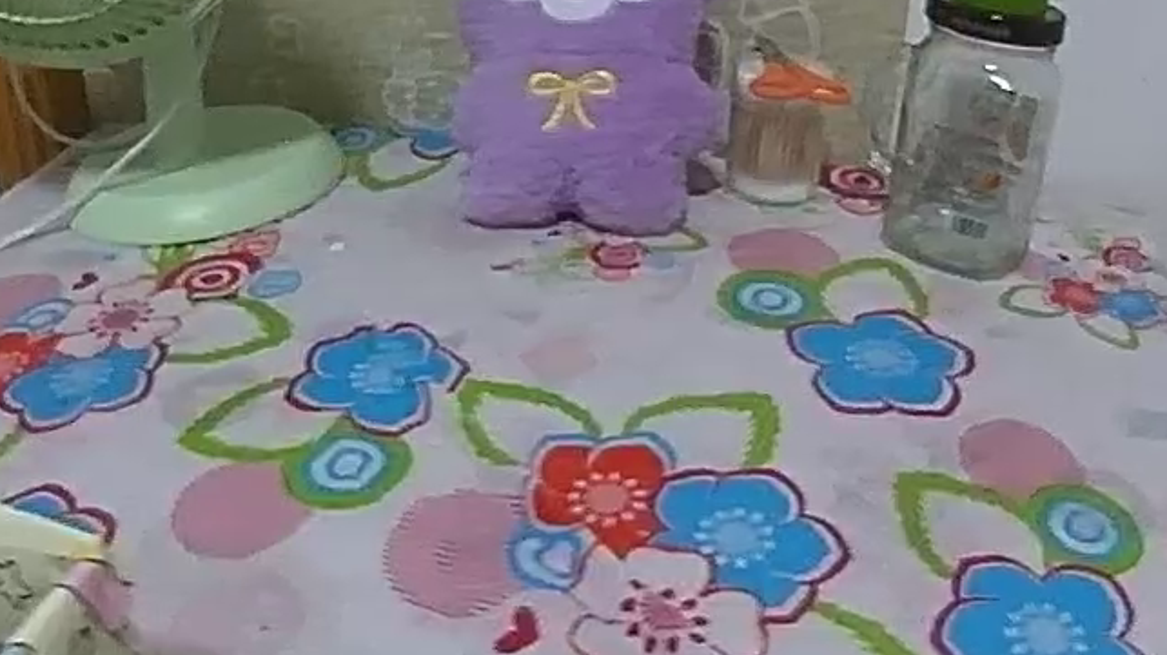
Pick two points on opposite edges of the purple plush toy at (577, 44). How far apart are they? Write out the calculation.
Actual span ≈ 11.9 cm
Edge pixels: (469, 44), (694, 44)
Span in the image = 694 − 469 = 225 px
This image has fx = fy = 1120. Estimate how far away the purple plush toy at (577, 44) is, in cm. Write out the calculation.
Depth = focal length × actual span ÷ span in the image = 1120 × 11.9 ÷ 225 = 59.2 cm
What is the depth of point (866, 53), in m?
0.636
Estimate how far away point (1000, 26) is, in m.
0.478
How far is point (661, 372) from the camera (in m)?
0.470
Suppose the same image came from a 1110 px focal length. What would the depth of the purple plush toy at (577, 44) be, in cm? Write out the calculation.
Depth = focal length × actual span ÷ span in the image = 1110 × 11.9 ÷ 225 = 58.7 cm
